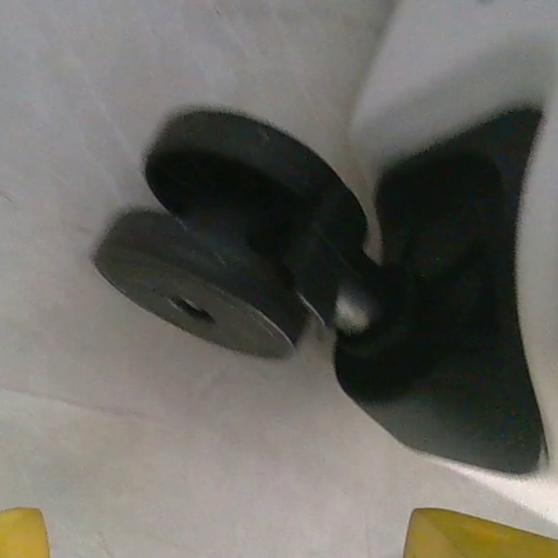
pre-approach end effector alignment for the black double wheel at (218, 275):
2 mm left, 33 mm up
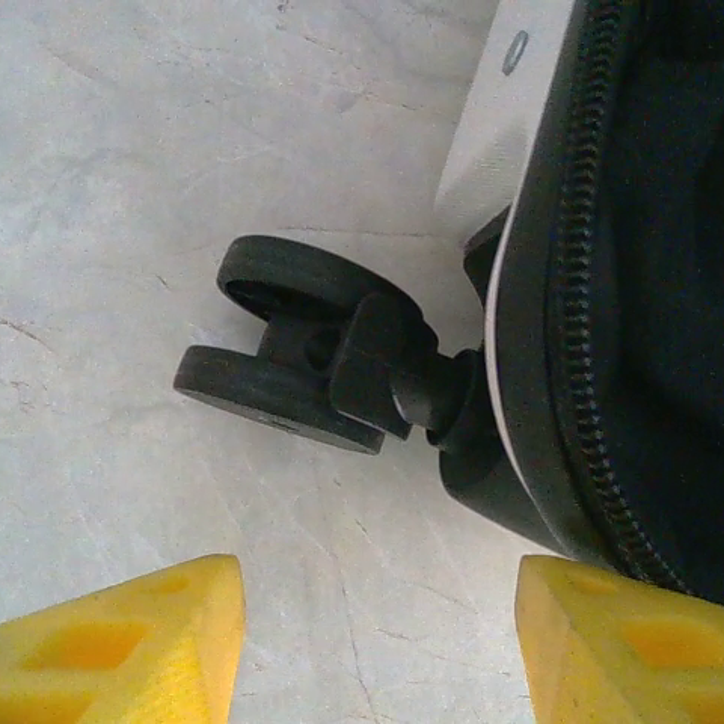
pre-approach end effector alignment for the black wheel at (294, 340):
19 mm left, 18 mm up
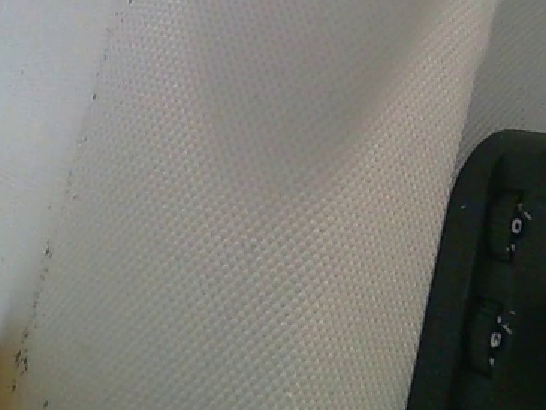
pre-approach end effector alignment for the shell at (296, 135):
1 mm right, 37 mm up
